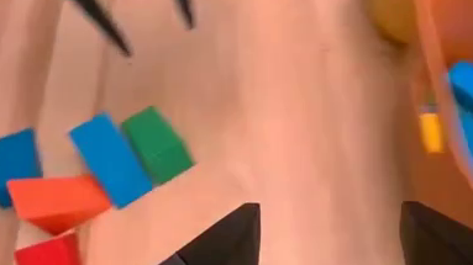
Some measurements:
[request] If I slice the image with a vertical cut through the gripper, which piece, left or right, would contain the green block at column 157, row 142?
A. right
B. left
[reply] B
[request] Would the green block at column 157, row 142 appear on the right or left if this photo were shown unmirrored?
A. right
B. left
[reply] B
